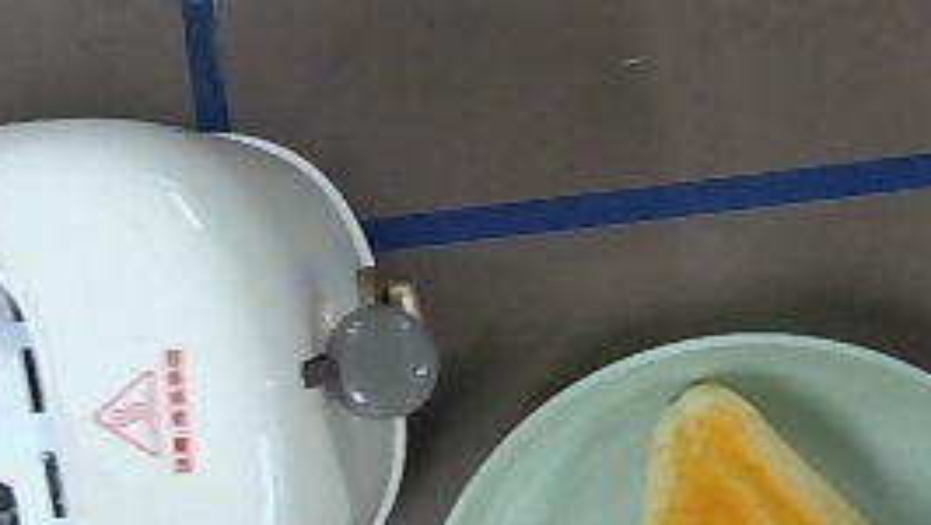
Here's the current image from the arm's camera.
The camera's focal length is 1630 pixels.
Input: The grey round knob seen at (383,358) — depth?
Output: Close to 343 millimeters.
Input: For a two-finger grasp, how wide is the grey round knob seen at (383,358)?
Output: I'd put it at 24 millimeters.
